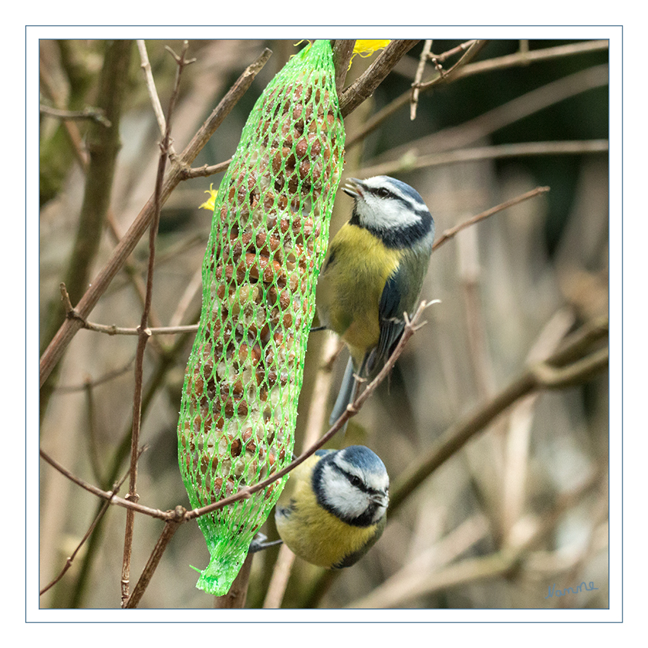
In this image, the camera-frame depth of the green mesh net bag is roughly 465 mm.
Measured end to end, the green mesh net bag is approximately 260 mm.
